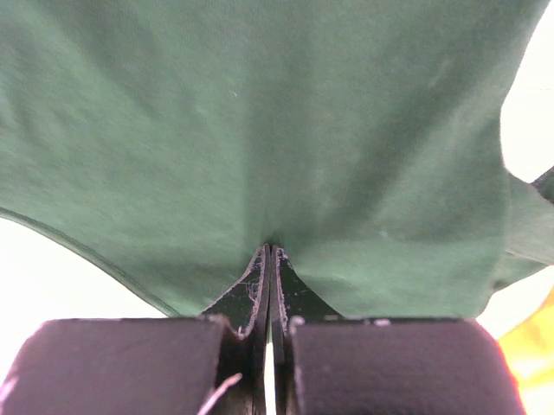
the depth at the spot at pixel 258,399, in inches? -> Maybe 2.7in.
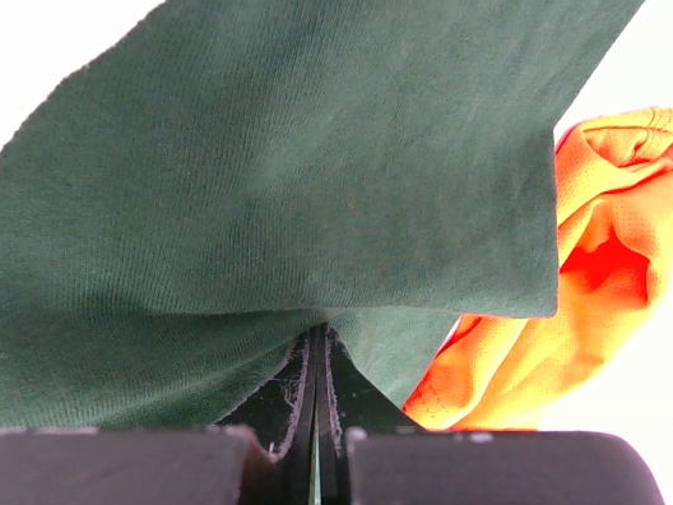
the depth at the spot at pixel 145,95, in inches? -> Maybe 3.2in.
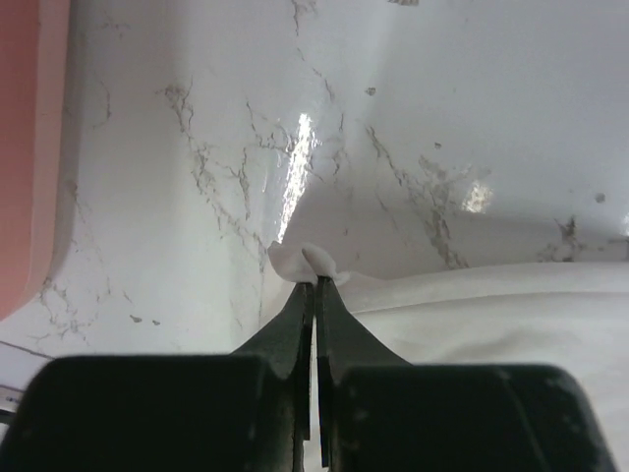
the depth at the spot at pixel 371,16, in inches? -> Maybe 6.3in.
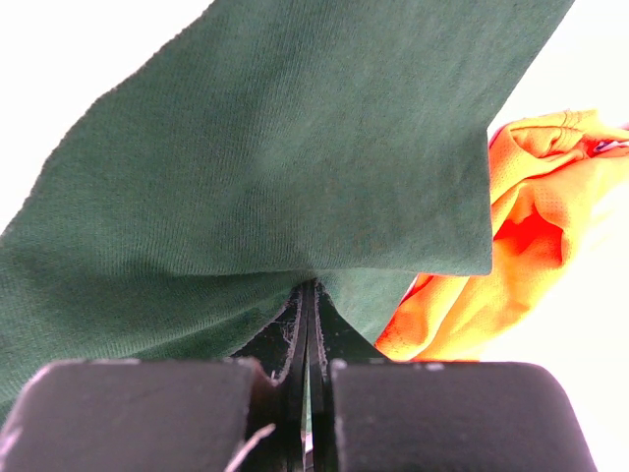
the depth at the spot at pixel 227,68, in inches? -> Maybe 3.2in.
